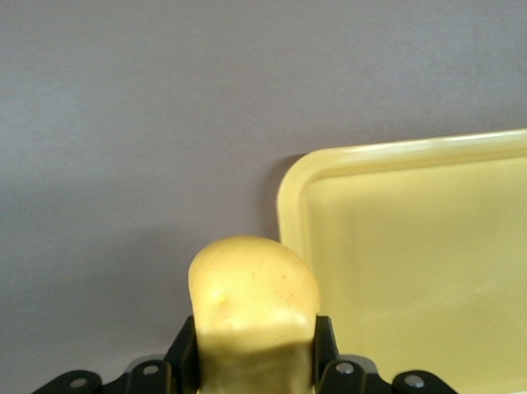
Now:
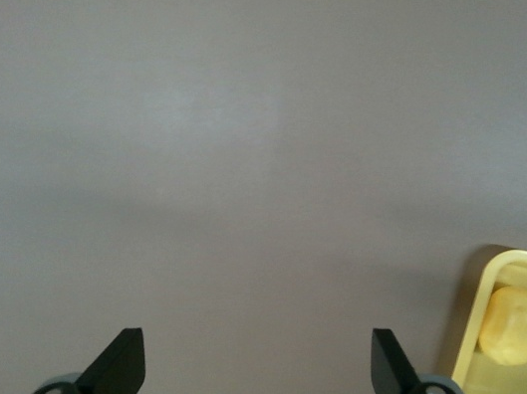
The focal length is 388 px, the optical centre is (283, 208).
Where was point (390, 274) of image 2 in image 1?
[135, 262]
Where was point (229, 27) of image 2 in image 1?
out of view
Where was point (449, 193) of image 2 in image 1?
[173, 100]
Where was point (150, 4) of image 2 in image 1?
out of view
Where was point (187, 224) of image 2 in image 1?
out of view
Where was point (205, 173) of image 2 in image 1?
out of view
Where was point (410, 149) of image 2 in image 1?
[82, 46]
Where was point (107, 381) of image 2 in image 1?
on the gripper
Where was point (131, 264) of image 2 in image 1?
out of view
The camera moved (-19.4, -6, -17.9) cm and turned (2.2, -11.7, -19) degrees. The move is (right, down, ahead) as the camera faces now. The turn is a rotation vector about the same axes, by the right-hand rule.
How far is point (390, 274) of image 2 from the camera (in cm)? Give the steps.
Same point in image 1: (135, 262)
Lens distortion: small
Without the rotation = (135, 262) rotated by (-2.2, 11.7, 19) degrees = (207, 238)
Disparity in x = 207 - 390 = -183 px
Pixels from centre = 207 - 283 = -76 px
Depth = (focal length * move right - pixels from centre * move ahead) / disparity = (388 * (-19.4) - (-76) * (-17.9)) / (-183) = (-7527.2 - 1360.4) / (-183) = -8887.6 / (-183) = 48.6 cm
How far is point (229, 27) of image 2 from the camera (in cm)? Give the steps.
Same point in image 1: out of view, so can't triangulate
Depth ≈ 48.3 cm
